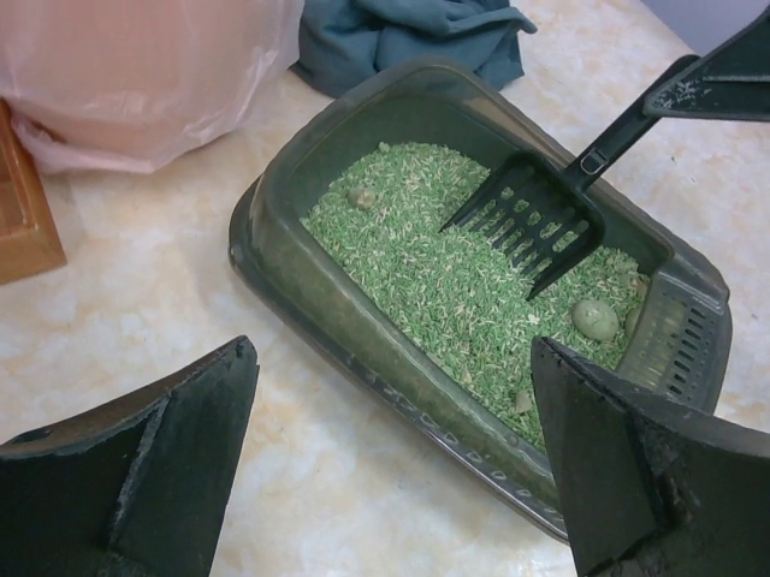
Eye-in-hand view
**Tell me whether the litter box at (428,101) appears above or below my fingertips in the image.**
Above.

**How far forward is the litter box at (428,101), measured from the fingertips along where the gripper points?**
29.5 cm.

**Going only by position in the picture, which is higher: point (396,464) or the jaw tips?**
The jaw tips.

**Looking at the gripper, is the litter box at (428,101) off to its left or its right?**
Right.

